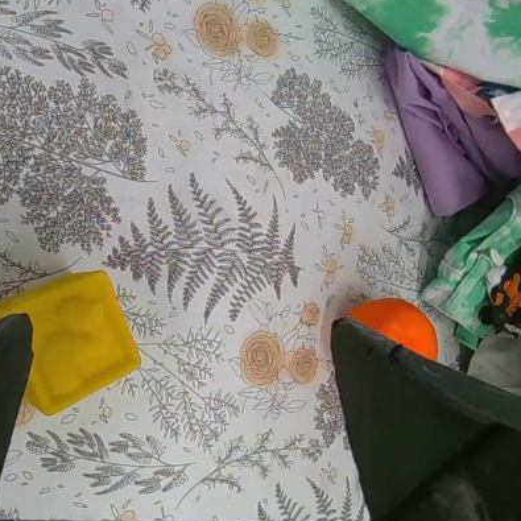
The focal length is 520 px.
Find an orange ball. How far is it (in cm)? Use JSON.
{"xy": [396, 325], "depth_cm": 36.9}
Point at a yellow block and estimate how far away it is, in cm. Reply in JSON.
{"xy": [67, 335], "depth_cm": 24.5}
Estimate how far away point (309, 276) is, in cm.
39.6
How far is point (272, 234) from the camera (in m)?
0.380
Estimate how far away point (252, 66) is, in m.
0.381
